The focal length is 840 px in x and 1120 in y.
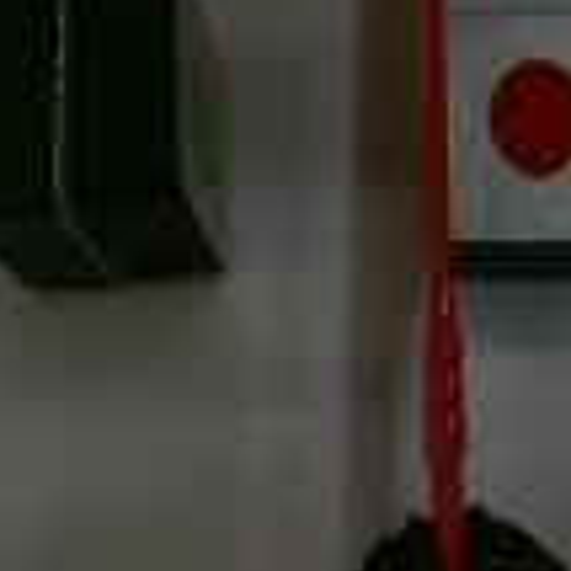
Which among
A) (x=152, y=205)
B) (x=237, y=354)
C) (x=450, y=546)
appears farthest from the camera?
(x=237, y=354)

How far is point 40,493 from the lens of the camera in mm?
200

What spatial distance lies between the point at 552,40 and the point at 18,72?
10.7 centimetres

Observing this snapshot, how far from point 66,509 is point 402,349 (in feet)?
0.27

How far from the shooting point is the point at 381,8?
0.710 feet

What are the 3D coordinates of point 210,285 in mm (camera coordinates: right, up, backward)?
(-17, 0, -206)

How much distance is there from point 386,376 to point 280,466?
0.03m

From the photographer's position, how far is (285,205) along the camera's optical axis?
8.18 inches

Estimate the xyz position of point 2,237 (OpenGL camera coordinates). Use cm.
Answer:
(-5.4, 0.6, -17.4)

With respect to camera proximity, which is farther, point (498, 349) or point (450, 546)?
point (498, 349)

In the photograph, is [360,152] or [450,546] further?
[360,152]

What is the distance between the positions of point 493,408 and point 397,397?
0.89 inches

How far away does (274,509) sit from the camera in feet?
0.63

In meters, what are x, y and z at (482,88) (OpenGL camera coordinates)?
(0.042, 0.031, -0.179)

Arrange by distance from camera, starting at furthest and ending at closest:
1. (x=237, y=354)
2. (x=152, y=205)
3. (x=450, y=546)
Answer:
(x=237, y=354), (x=152, y=205), (x=450, y=546)

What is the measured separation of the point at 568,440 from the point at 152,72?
0.352 ft

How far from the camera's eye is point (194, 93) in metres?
0.18

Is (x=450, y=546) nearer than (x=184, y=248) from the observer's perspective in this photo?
Yes

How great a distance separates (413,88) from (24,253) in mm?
95

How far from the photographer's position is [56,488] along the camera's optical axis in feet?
0.66

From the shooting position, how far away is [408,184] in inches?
8.04

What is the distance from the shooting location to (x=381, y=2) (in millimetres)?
217

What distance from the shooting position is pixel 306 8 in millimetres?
219
